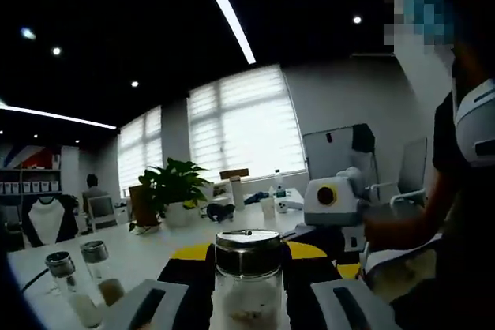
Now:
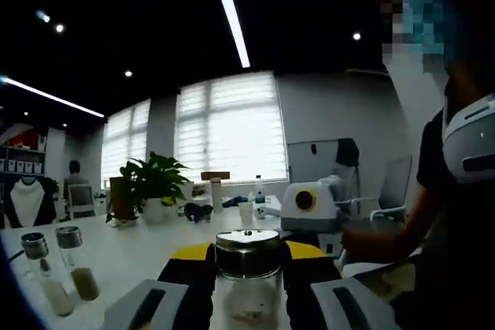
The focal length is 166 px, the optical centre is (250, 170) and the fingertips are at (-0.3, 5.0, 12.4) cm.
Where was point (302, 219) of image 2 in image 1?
[325, 213]
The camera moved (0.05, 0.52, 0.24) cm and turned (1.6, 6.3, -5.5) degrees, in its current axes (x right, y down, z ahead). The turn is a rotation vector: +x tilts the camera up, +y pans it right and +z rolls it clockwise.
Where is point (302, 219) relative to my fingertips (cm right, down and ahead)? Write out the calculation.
Match in image 1: (325, 213)
Lens distortion: small
Without the rotation = (325, 213) rotated by (-1.6, -6.3, 5.5) degrees = (300, 222)
Shift in y = 222 - 219 = 3 px, too small to triangulate
Depth: about 18.6 cm
Right of the camera: about 6.3 cm
Down from the camera: about 5.8 cm
From the fingertips = (right, down, depth) - fingertips = (6.3, 5.8, 18.6) - (-0.3, 5.0, 12.4) = (6.6, 0.8, 6.2) cm
Between the fingers? no
